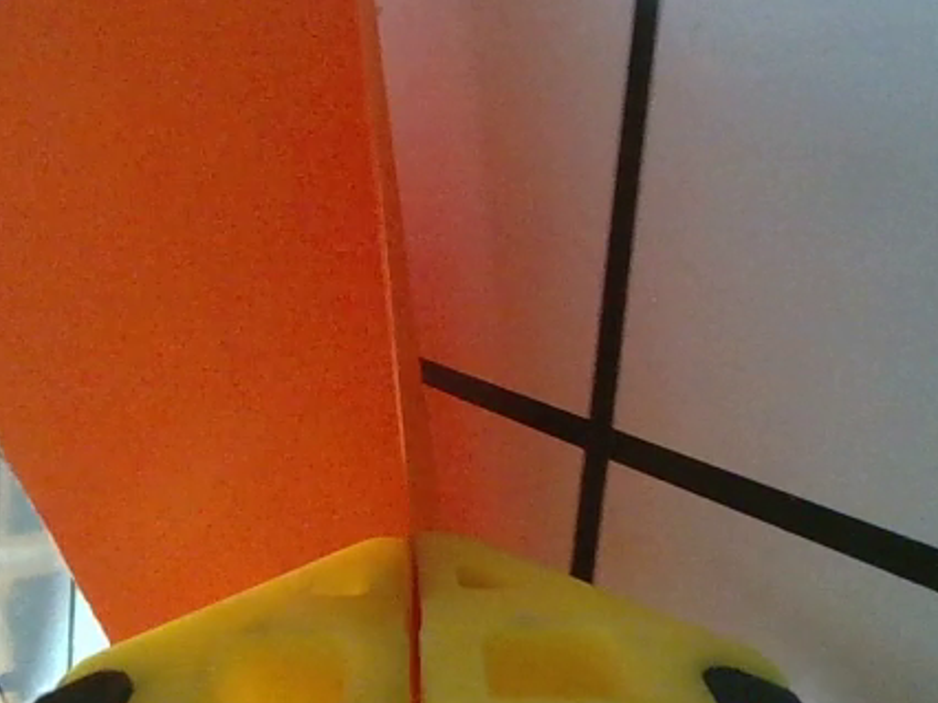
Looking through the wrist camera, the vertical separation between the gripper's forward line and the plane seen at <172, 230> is 0.8 in up.
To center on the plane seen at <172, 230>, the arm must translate left.
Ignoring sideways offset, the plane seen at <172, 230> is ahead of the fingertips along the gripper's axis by 1.8 in.
